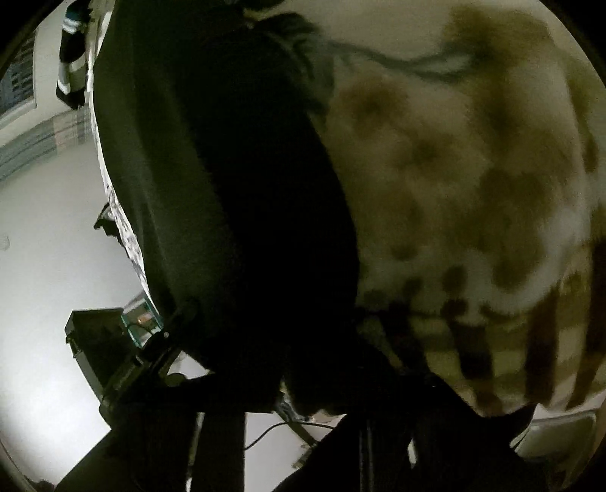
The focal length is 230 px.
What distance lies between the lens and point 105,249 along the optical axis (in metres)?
1.382

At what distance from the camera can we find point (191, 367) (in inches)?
65.90

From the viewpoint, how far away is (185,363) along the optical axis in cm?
164.6
